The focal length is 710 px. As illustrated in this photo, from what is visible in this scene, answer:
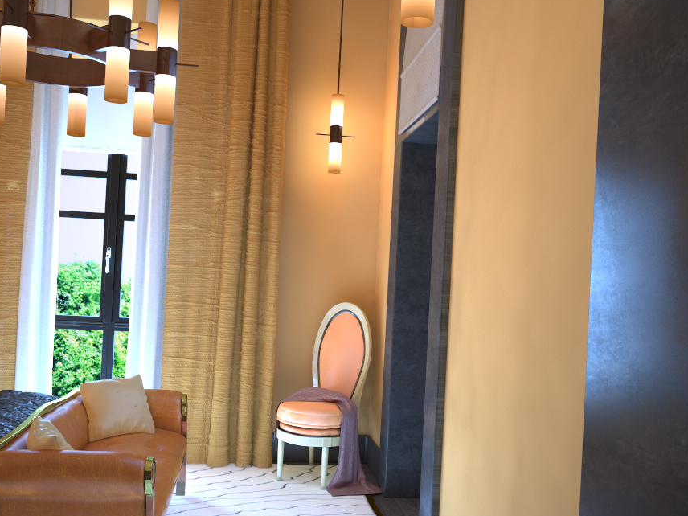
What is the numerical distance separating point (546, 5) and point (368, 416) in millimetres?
3414

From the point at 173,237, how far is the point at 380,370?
167 cm

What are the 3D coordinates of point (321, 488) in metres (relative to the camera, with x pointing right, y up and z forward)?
(-0.14, -1.42, 4.37)

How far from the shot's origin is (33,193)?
184 inches

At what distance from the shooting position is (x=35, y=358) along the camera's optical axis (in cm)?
473

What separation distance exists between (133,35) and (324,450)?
10.6 feet

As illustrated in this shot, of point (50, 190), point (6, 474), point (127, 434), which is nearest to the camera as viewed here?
point (6, 474)

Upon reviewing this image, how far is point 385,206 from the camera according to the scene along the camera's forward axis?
16.3ft

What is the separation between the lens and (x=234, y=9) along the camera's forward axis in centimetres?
489

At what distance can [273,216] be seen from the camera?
485cm

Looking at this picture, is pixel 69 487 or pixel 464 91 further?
pixel 464 91

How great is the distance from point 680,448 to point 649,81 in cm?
64

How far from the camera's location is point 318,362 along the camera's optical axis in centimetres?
494

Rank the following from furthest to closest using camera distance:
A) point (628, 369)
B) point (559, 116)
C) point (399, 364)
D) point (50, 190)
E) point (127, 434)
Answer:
point (50, 190)
point (399, 364)
point (127, 434)
point (559, 116)
point (628, 369)

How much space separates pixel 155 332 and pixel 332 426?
1369 millimetres

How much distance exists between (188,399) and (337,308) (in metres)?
1.19

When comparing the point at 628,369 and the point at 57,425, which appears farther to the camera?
the point at 57,425

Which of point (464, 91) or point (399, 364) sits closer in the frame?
point (464, 91)

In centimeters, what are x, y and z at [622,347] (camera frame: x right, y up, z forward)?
(52, -17, 133)

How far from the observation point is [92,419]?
3750 mm

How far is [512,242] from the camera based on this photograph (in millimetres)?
2526

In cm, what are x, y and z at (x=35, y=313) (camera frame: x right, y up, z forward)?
(-205, -37, 471)

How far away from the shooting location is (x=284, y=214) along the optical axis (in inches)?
199
